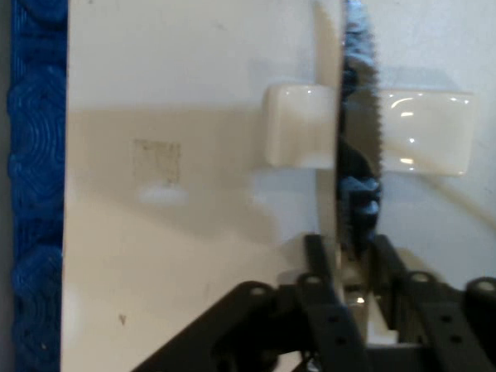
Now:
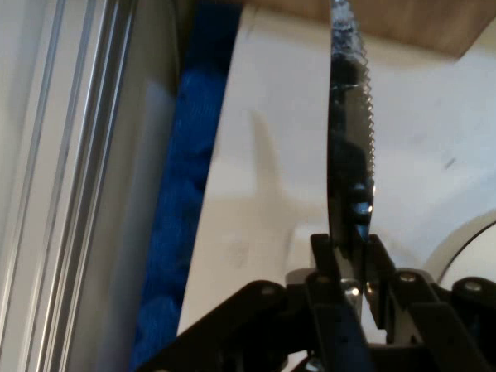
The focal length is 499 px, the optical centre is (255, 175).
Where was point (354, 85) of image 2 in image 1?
moved
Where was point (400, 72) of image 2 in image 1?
out of view
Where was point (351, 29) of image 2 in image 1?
moved
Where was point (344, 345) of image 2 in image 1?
on the gripper
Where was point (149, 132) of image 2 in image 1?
out of view
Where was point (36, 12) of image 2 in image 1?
out of view
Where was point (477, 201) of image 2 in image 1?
out of view
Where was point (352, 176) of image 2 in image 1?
moved
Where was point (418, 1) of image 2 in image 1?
out of view
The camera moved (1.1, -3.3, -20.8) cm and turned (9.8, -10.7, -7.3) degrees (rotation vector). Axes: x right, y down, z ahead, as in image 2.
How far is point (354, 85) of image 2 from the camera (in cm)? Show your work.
Match in image 1: it moved, so can't triangulate
Depth ~ 16.1 cm
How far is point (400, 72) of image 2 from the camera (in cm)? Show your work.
Match in image 1: out of view, so can't triangulate
Depth ~ 39.0 cm
